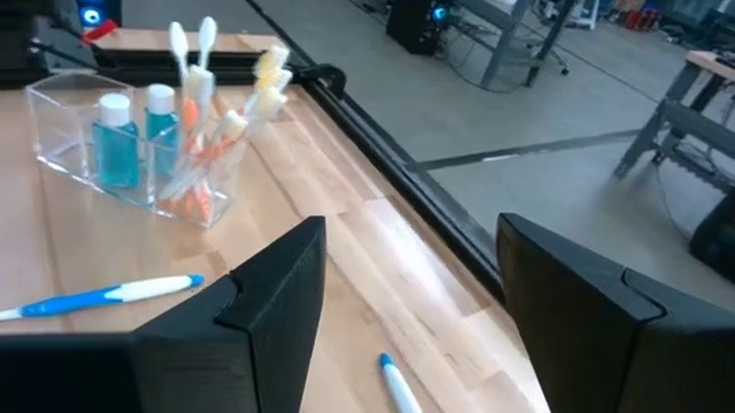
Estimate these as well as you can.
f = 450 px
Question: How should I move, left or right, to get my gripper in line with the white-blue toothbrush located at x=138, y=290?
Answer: Left

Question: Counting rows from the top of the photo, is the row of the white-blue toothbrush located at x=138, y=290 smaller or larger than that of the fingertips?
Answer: Larger

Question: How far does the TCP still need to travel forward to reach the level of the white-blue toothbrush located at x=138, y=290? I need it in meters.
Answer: 0.186 meters

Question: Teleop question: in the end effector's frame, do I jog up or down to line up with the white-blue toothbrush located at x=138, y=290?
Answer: Down

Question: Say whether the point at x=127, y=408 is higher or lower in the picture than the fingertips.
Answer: Lower

